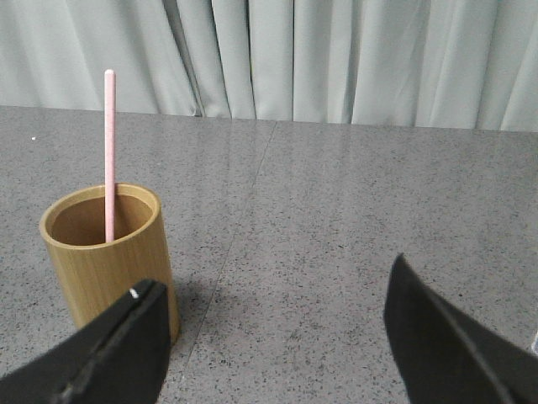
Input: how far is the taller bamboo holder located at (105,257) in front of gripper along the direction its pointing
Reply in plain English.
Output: Counting only the direction the gripper points, the taller bamboo holder located at (105,257) is ahead of the jaw tips by 14.3 cm.
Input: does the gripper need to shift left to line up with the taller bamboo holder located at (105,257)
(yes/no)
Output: Yes.
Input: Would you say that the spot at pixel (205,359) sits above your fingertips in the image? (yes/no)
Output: No.
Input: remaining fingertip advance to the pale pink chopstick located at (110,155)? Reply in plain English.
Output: Depth-wise, along the approach, the pale pink chopstick located at (110,155) lies in front of the fingers by 20.5 cm.
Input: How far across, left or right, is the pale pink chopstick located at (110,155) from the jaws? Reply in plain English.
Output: Centering the tool tip on the pale pink chopstick located at (110,155) calls for a sideways translation of 12.2 cm to the left.
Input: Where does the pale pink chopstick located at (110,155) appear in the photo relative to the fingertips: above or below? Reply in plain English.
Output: In the photo, the pale pink chopstick located at (110,155) is above the fingertips.
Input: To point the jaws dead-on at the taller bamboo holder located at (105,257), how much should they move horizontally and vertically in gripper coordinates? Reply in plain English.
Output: The alignment correction needed for the taller bamboo holder located at (105,257) in the gripper frame is 11.0 cm to the left and 6.5 cm down.
